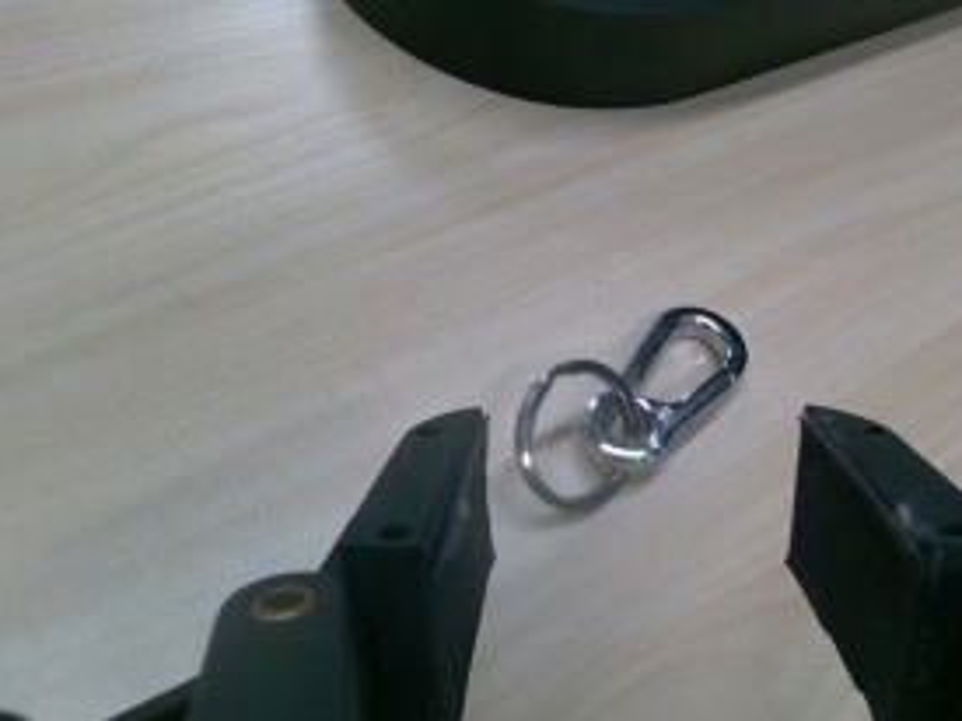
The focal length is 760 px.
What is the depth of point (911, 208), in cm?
21.3
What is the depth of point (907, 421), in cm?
18.0
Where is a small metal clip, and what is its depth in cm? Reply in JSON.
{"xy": [634, 425], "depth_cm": 16.0}
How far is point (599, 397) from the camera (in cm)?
16.3
